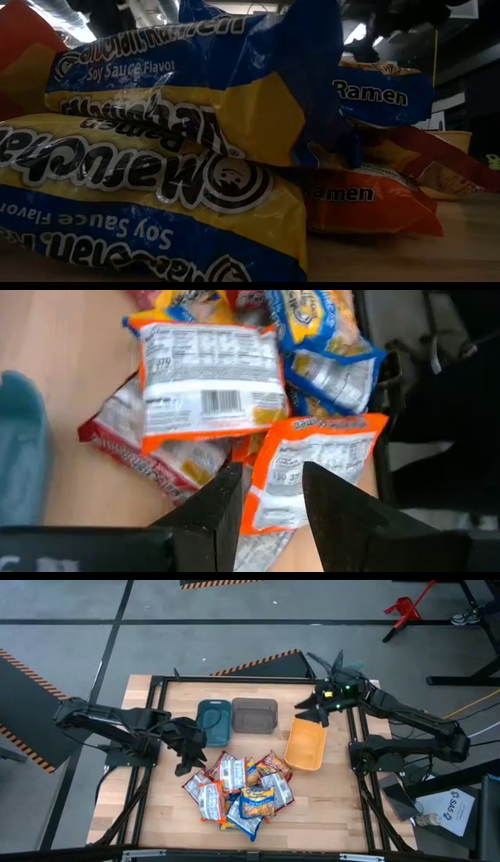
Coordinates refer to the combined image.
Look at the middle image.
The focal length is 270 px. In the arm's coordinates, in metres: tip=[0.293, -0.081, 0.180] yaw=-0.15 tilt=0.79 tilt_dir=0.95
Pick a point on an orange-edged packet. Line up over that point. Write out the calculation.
Orange-edged packet: pixel (312, 452)
Where the gripper would land: (180, 500)
Error right in the image ≈ 0.088 m
Error up in the image ≈ 0.036 m
Image right, in the arm's axes = (cos(yaw), sin(yaw)) = (cos(-0.15), sin(-0.15)) = (0.989, -0.149)
Image up, in the arm's axes = (-sin(yaw), cos(yaw)) = (0.149, 0.989)
Move = error right · image right + error up · image up = 0.088 · (0.989, -0.149) + 0.036 · (0.149, 0.989) = (0.092, 0.022) m
New position = tip + move = (0.293, -0.081) + (0.092, 0.022) = (0.385, -0.059) m
Length of the move = √(0.092² + 0.022²) = 0.095 m
Already lined up (within 0.02 m)? 0.095 ≥ 0.02, so no
